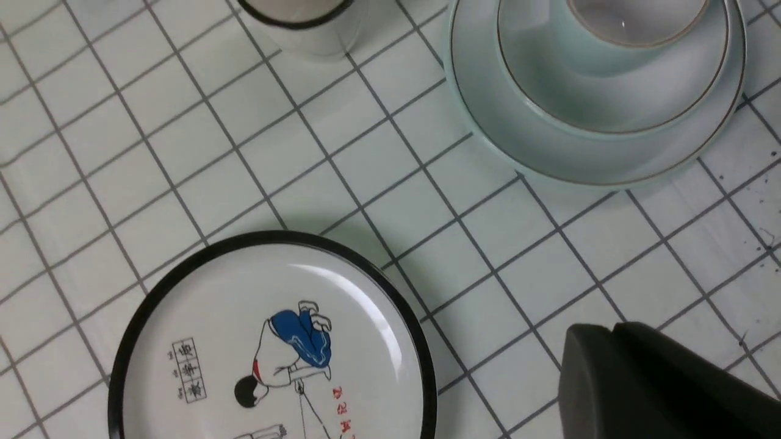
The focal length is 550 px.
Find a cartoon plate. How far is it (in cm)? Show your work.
Position in the image: (275, 349)
Edges: (124, 335), (422, 335)
Span in pixels = 422 − 124 = 298 px
Real span ≈ 17.5 cm
Distance = focal length × real span ÷ span in pixels = 550 × 17.5 ÷ 298 = 32.3 cm
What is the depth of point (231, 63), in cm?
37.0
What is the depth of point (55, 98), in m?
0.374
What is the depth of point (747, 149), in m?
0.344
